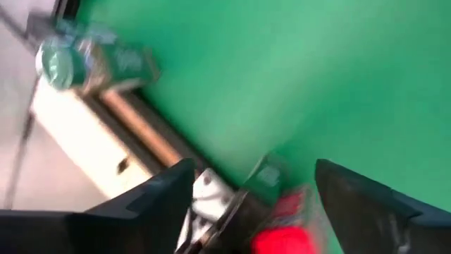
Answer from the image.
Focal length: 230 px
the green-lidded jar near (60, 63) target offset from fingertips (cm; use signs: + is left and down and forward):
+15.6, -4.3, +10.8
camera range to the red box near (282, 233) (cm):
18.2
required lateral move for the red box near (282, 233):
right
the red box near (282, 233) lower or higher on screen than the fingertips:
lower
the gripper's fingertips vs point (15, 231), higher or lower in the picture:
higher
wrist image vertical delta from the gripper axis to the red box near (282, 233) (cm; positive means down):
+8.5
